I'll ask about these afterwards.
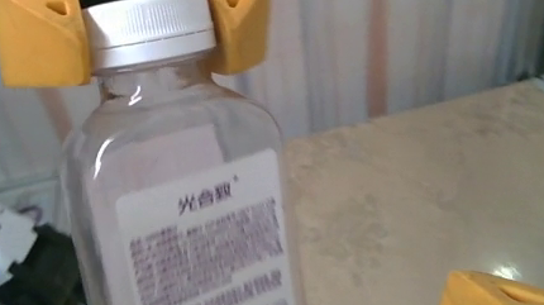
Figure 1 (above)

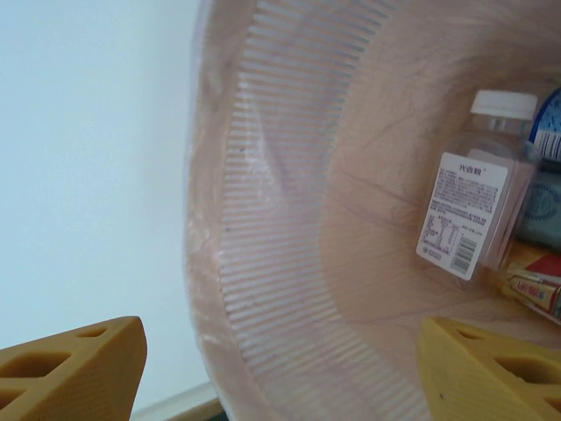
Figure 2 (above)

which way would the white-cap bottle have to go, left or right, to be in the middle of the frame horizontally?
left
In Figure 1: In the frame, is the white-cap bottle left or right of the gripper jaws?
left
